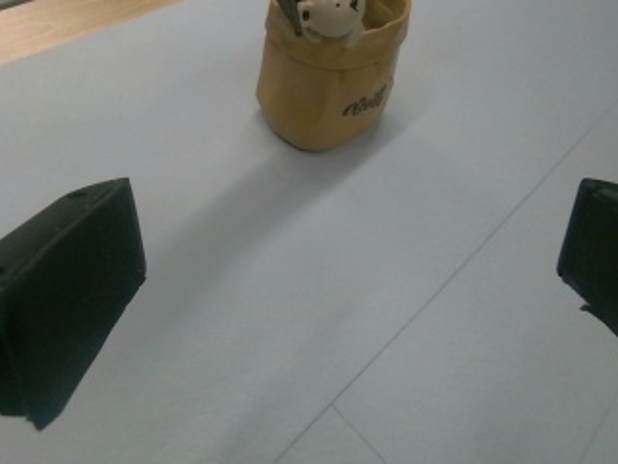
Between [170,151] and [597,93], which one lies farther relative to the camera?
[597,93]

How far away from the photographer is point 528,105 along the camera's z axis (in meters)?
0.307

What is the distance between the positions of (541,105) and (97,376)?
0.334 meters

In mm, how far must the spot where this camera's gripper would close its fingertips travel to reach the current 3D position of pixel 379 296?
116

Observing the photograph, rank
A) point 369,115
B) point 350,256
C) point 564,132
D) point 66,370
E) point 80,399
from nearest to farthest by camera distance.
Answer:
point 66,370 < point 80,399 < point 350,256 < point 369,115 < point 564,132

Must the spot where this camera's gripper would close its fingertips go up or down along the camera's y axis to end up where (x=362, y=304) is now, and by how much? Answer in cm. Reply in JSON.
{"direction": "down", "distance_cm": 4.1}

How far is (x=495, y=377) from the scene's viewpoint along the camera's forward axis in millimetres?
194

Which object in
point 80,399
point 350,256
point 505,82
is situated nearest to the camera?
point 80,399

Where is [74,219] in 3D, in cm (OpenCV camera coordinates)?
(-3.7, -0.2, 6.8)

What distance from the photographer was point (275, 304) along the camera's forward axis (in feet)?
0.677

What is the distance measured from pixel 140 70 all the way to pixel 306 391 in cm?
24.0

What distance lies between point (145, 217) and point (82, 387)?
3.48 inches

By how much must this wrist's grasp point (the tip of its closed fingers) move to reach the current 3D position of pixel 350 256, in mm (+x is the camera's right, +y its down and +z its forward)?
(14, 18, 118)

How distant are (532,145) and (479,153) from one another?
0.042 m

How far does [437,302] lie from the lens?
214 millimetres

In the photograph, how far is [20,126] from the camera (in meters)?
0.255

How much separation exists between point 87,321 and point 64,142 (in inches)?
8.71

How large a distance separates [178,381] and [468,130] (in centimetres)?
23.9

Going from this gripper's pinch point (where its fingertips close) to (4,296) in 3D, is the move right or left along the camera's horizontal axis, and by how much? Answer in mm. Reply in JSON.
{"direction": "left", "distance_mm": 48}

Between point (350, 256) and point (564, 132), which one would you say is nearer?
point (350, 256)

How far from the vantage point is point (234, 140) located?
264 mm

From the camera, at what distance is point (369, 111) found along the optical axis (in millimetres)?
249

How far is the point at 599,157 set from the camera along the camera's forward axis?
28.3cm

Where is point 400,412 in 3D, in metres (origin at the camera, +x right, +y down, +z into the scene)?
(0.040, 0.080, 0.183)

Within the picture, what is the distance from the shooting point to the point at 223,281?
0.211 m

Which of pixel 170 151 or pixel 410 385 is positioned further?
pixel 170 151

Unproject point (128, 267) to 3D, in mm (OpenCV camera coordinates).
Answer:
(-35, 7, 82)
